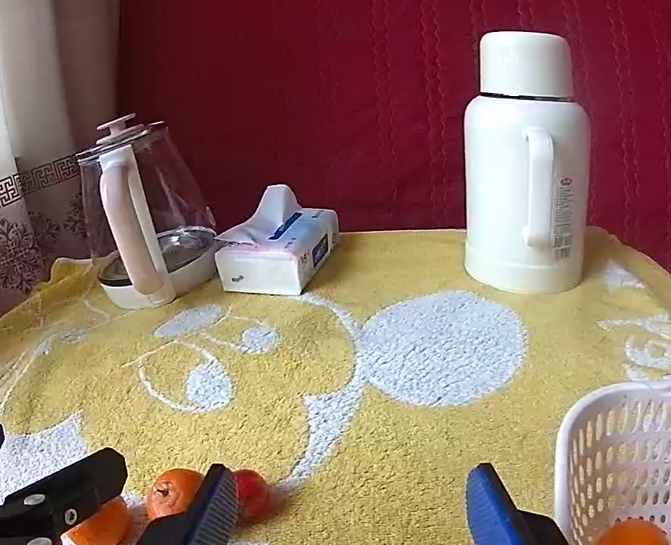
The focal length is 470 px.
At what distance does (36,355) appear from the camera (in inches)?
15.49

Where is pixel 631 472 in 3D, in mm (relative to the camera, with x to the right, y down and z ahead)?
(144, 91, 178)

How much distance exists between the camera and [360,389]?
1.032ft

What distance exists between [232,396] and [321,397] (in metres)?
0.066

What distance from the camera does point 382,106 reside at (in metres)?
0.920

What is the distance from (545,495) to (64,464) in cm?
31.2

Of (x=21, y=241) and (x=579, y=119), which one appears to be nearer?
(x=579, y=119)

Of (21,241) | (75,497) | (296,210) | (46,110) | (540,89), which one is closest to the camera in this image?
(75,497)

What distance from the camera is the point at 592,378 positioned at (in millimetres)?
288

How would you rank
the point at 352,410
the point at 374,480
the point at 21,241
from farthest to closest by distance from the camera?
1. the point at 21,241
2. the point at 352,410
3. the point at 374,480

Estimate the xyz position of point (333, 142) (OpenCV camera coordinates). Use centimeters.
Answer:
(-0.5, -27.5, 96.0)

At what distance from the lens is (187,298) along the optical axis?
1.596ft

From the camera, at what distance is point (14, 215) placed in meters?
0.710

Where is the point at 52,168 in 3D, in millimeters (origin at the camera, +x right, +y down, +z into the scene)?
(-584, -242, 837)

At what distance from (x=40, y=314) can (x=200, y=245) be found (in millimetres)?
220

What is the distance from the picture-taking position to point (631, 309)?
367 mm

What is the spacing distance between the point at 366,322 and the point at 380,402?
10.5 centimetres

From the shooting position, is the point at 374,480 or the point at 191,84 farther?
the point at 191,84

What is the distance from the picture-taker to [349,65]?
36.27 inches

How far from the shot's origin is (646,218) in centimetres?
80.3

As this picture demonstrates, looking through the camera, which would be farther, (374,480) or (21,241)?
(21,241)

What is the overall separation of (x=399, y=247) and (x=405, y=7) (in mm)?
641

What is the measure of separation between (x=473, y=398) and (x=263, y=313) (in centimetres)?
21.5
